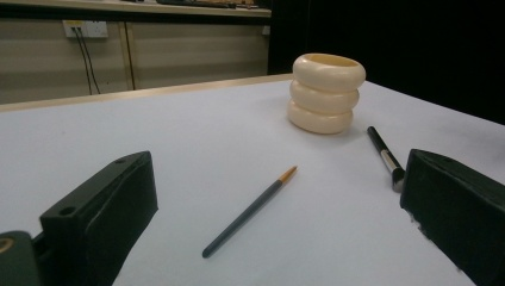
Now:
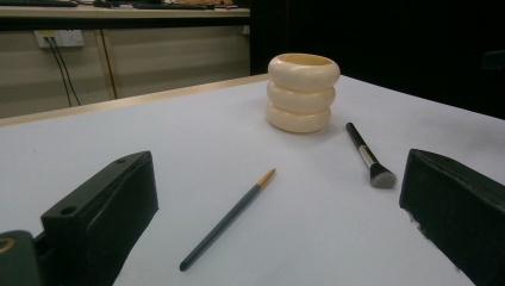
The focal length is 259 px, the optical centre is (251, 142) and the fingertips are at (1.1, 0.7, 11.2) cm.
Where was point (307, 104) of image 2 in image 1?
[330, 104]
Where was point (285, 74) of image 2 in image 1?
[310, 73]
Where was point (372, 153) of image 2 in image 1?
[394, 157]
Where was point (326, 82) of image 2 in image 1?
[351, 84]
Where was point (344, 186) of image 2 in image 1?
[365, 189]
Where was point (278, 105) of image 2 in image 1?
[300, 104]
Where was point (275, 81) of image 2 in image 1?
[299, 80]
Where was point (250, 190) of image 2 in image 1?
[272, 185]
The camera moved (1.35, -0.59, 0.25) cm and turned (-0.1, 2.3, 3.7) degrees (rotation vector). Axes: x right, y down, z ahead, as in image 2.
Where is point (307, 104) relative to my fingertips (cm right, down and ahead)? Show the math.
In image 1: (330, 104)
Lens distortion: small
Without the rotation = (330, 104) rotated by (0.1, -2.3, -3.7) degrees = (316, 99)
Parallax in x = 316 − 307 = 9 px, too small to triangulate
Depth by eye ≈ 35.0 cm
Right of the camera = (x − centre x) × depth ÷ focal length = (307 − 251) × 35.0 ÷ 259 = 7.6 cm
Down from the camera = (y − centre y) × depth ÷ focal length = (104 − 142) × 35.0 ÷ 259 = -5.1 cm
From the fingertips = (right, down, depth) − fingertips = (7.6, -5.1, 35.0) − (1.1, 0.7, 11.2) = (6.5, -5.8, 23.8) cm
If I closed now, would that point be between the fingertips? no
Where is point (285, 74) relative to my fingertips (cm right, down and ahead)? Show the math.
In image 1: (310, 73)
Lens distortion: small
Without the rotation = (310, 73) rotated by (0.1, -2.3, -3.7) degrees = (295, 70)
Parallax in x = 295 − 285 = 10 px
Pixels from centre = 295 − 251 = 44 px
Depth = (focal length × move right − pixels from centre × move ahead) ÷ parallax = (259 × 1.35 − 44 × 0.25) ÷ 10 = (349.65 − 11) ÷ 10 = 338.65 ÷ 10 = 33.9 cm
Right of the camera = (x − centre x) × depth ÷ focal length = (285 − 251) × 33.9 ÷ 259 = 4.5 cm
Down from the camera = (y − centre y) × depth ÷ focal length = (74 − 142) × 33.9 ÷ 259 = -8.9 cm
From the fingertips = (right, down, depth) − fingertips = (4.5, -8.9, 33.9) − (1.1, 0.7, 11.2) = (3.4, -9.6, 22.7) cm
If I closed now, would that point be between the fingertips? no
